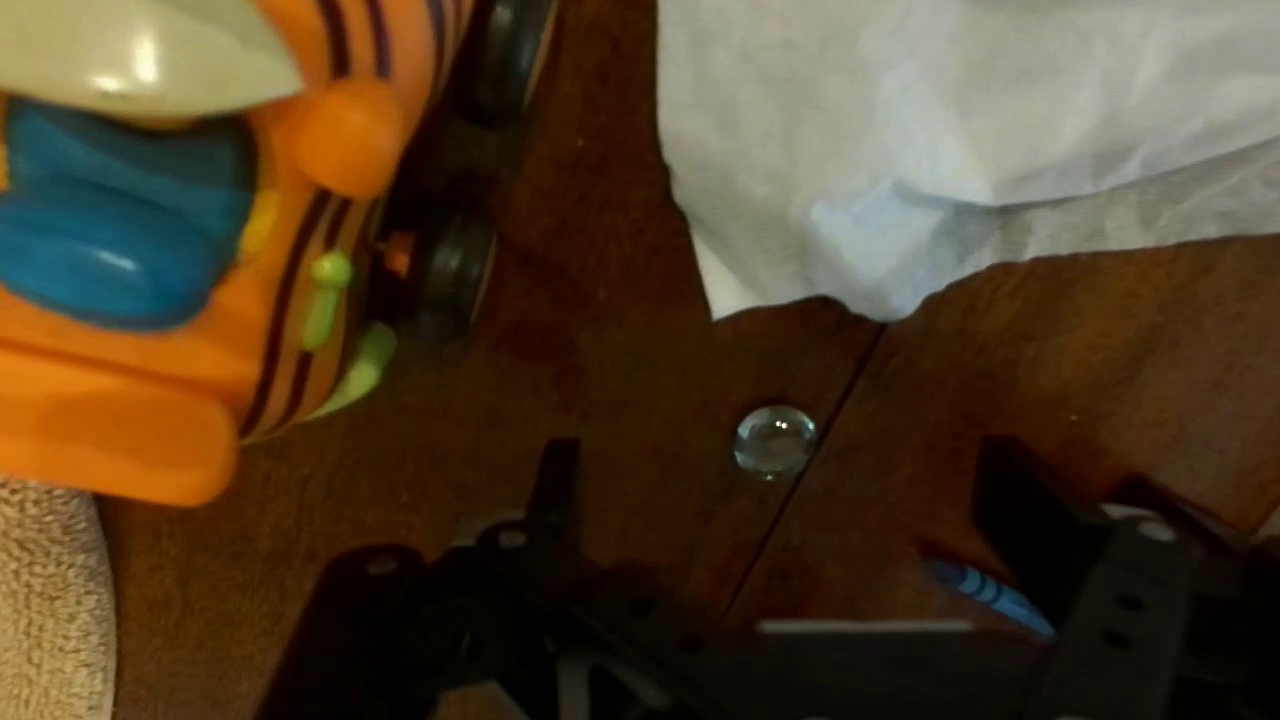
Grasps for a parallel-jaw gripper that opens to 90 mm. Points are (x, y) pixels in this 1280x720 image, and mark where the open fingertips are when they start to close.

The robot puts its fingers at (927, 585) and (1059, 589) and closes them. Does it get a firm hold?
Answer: No

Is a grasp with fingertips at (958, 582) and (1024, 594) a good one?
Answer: No

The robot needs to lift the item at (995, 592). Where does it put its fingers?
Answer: [[956, 619], [1026, 553]]

